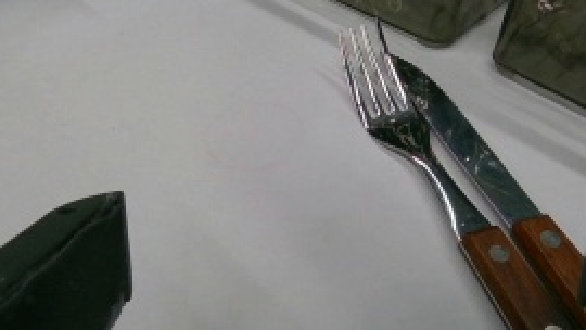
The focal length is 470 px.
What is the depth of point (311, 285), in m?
0.145
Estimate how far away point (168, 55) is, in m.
0.228
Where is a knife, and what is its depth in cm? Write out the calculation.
Pixel: (554, 255)
Edges: (525, 255), (559, 231)
Span in the image = √((559 − 525)² + (255 − 231)²) = 42 px
True span ≈ 1.3 cm
Depth = focal length × true span / span in the image = 470 × 1.3 / 42 = 14.5 cm
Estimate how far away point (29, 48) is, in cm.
23.8
